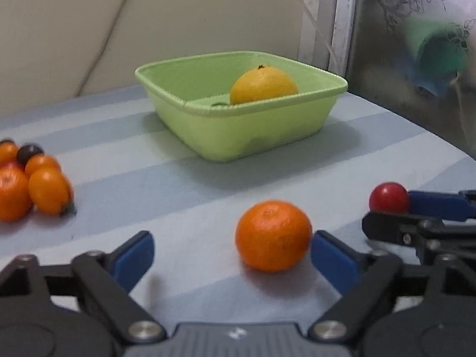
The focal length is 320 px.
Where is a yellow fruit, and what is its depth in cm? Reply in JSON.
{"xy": [265, 81], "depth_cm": 26.7}
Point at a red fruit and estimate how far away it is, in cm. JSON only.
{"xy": [387, 197], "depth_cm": 18.8}
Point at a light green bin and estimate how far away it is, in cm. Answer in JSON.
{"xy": [192, 81], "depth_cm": 36.3}
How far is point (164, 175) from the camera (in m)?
0.24
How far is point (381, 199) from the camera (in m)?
0.19
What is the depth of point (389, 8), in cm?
44.9
